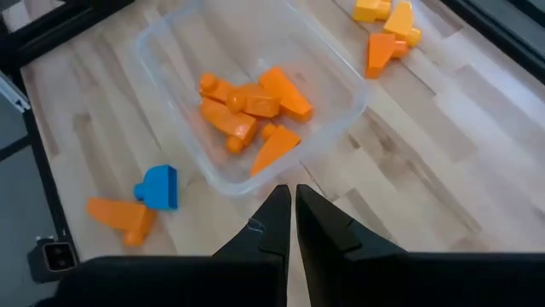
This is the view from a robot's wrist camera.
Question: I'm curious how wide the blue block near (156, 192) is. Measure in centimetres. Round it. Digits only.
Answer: 6

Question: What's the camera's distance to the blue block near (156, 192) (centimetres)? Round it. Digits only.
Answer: 40

